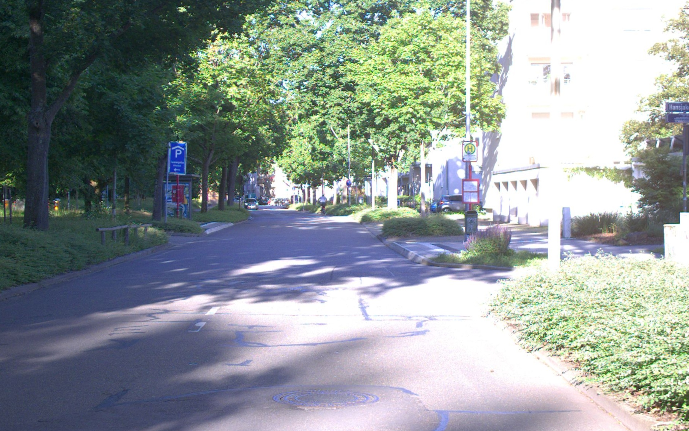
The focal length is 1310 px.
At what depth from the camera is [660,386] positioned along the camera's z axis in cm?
862

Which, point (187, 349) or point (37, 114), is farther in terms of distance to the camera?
point (37, 114)

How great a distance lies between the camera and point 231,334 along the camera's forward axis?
562 inches

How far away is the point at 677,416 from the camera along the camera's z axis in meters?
8.18

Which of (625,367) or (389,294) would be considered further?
(389,294)

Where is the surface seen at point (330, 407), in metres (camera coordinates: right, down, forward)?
(-0.10, 1.35, 9.25)

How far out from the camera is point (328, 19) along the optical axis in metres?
68.7

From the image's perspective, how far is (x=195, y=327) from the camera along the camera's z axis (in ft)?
49.5

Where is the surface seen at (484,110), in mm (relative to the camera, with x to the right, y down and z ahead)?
(4997, -3710, 46530)

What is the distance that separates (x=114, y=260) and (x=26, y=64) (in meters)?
7.81

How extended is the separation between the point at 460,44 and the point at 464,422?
127 feet

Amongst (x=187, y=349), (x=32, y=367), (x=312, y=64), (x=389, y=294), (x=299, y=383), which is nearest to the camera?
(x=299, y=383)

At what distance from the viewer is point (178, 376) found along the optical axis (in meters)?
11.0

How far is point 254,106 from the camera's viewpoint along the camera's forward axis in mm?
75058

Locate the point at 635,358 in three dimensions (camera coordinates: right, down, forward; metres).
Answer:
(2.11, 1.03, 9.47)

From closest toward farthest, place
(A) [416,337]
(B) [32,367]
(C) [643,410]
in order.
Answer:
(C) [643,410]
(B) [32,367]
(A) [416,337]

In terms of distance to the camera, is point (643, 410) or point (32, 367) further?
point (32, 367)

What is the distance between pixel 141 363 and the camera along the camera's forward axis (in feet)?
38.9

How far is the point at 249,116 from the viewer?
247 feet

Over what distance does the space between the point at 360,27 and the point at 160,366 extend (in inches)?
2318

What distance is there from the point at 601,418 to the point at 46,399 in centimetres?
412

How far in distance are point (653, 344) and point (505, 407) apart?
1.29 m

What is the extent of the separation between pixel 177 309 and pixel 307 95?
4999cm
